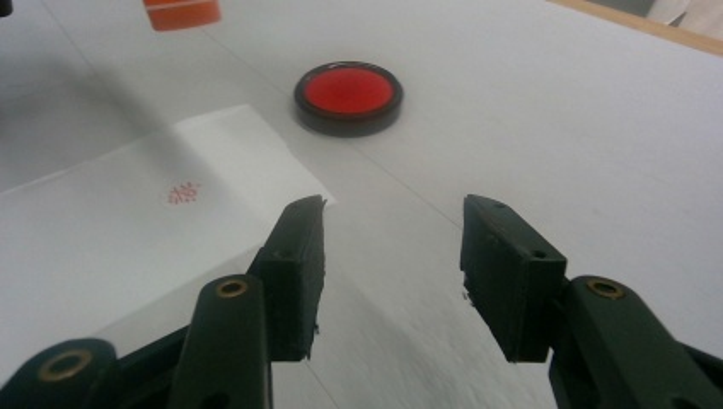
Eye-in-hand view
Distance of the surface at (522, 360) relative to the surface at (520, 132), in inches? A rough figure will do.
7 in
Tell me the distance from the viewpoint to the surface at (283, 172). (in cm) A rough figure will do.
20 cm
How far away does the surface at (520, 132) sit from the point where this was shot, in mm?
226 mm
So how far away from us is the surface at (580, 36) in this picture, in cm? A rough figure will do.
31 cm
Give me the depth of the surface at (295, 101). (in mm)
226 mm
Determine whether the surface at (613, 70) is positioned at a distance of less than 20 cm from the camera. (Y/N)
N
